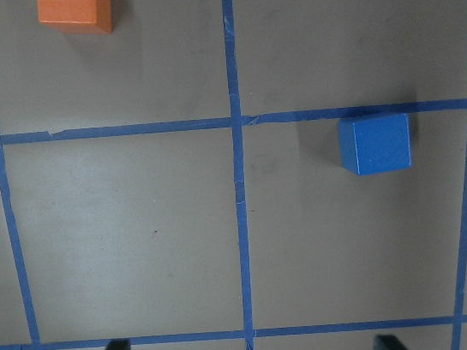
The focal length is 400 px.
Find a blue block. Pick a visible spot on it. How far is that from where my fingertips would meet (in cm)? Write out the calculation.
Where the fingertips would meet: at (249, 346), depth ≈ 16.0 cm
Blue block: at (375, 146), depth ≈ 35.2 cm
Ahead = object depth − fingertip depth = 35.2 − 16.0 = 19.2 cm
Right of the fingertips ≈ 12.5 cm
Down from the fingertips ≈ -10.7 cm
Total distance = √(ahead² + right² + down²) = √(19.2² + 12.5² + (-10.7)²) = 25.3 cm
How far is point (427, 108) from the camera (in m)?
0.392
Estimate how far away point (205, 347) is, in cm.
45.7
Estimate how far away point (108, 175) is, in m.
0.411
